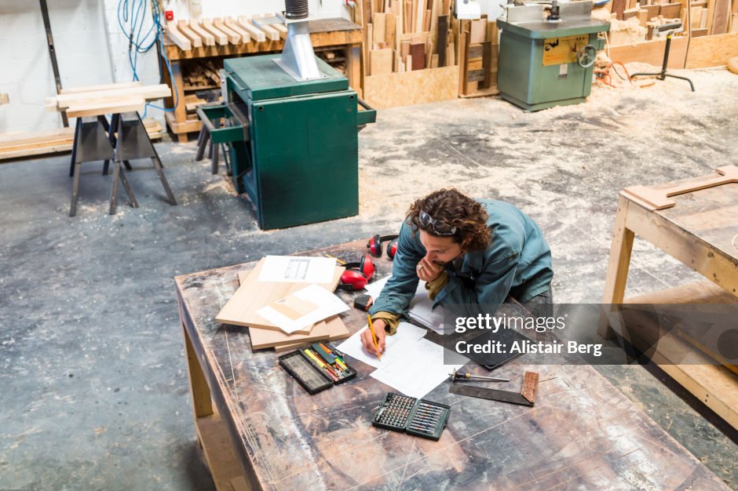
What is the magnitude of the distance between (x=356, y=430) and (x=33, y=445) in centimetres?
146

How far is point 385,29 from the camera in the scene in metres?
6.03

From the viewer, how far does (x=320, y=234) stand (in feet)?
13.0

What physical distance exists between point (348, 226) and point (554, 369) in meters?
2.35

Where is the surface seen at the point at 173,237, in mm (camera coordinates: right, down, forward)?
(-1112, -47, 3970)

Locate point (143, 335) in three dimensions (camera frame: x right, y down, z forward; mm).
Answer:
(-1006, 401, 3118)

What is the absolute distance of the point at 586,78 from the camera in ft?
19.9

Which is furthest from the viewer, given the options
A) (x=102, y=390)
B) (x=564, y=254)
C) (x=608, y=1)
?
(x=608, y=1)

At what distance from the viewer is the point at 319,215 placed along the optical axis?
410 centimetres

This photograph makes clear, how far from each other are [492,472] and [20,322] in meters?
2.51

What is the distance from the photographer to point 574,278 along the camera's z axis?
3465 millimetres

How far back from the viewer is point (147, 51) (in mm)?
5220

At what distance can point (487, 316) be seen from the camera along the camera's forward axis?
2065 mm

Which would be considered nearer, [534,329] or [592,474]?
[592,474]

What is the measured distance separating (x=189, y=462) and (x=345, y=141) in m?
2.06

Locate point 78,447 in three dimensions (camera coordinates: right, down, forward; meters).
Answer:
(-1.03, 0.72, 2.48)

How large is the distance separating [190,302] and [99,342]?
1.14m

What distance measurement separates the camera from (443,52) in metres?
6.28

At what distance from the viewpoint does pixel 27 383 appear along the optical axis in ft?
9.18

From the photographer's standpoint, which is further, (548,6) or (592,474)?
(548,6)

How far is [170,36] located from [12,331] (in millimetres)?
2564

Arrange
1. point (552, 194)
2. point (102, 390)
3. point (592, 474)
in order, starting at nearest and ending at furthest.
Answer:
1. point (592, 474)
2. point (102, 390)
3. point (552, 194)
